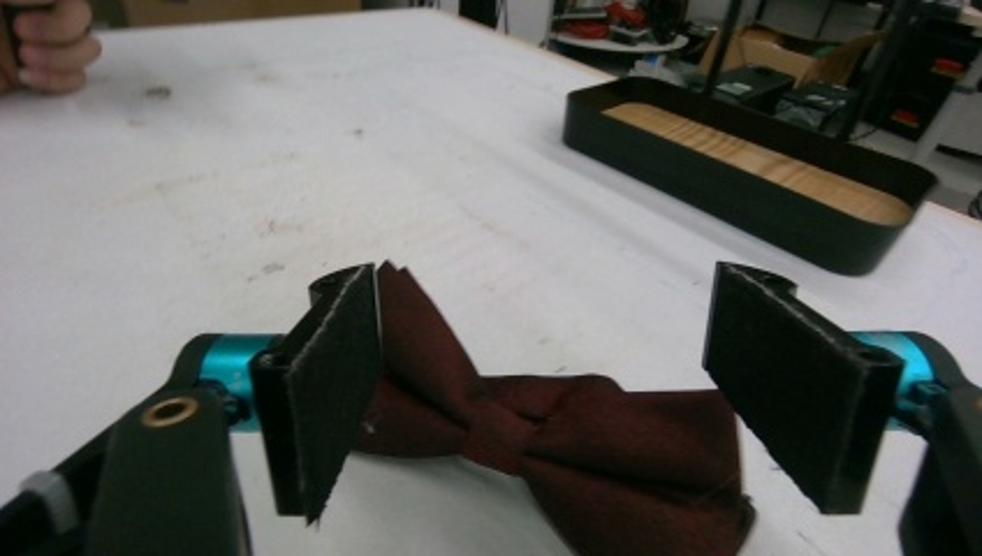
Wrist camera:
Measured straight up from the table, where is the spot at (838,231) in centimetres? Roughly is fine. 2 cm.
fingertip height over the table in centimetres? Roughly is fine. 6 cm.
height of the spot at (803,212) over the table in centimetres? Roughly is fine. 2 cm.
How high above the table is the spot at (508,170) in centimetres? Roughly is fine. 0 cm.
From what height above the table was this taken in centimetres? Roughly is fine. 14 cm.
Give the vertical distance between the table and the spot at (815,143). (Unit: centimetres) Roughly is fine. 2 cm.
